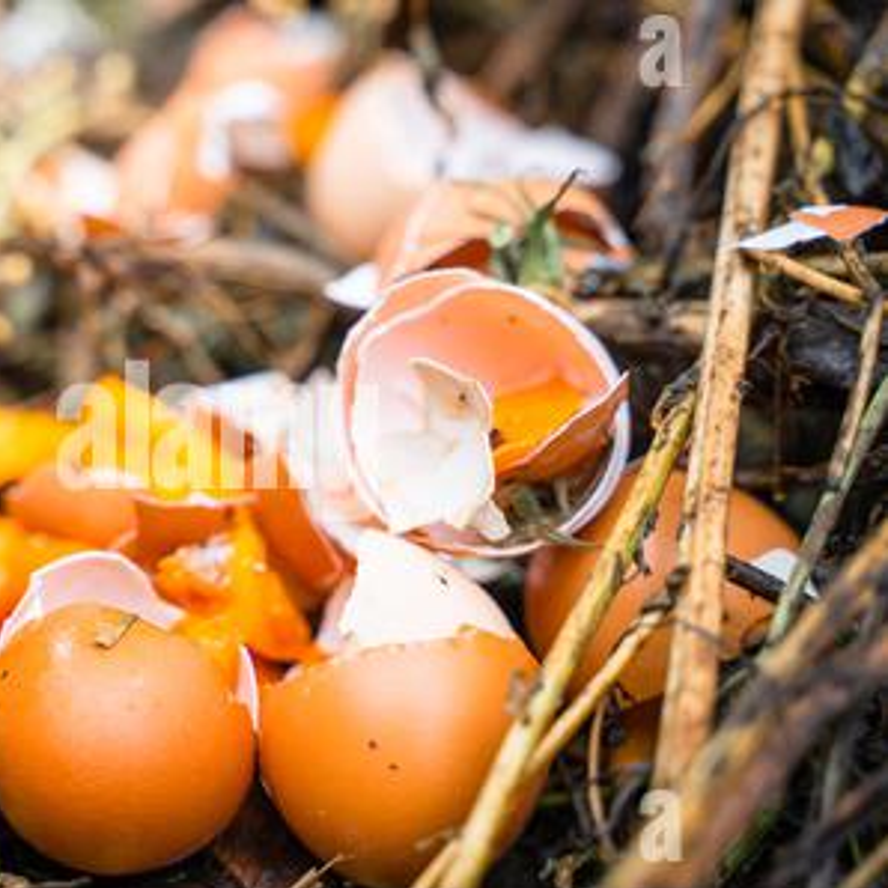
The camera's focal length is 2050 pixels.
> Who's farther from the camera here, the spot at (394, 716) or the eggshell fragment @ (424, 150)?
I think the eggshell fragment @ (424, 150).
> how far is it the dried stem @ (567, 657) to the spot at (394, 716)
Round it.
About 3 centimeters, straight-line.
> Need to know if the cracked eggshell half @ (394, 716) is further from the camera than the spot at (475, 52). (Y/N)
N
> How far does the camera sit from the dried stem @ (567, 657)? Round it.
Estimated at 30 centimeters.
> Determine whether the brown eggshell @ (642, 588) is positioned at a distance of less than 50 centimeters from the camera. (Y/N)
Y
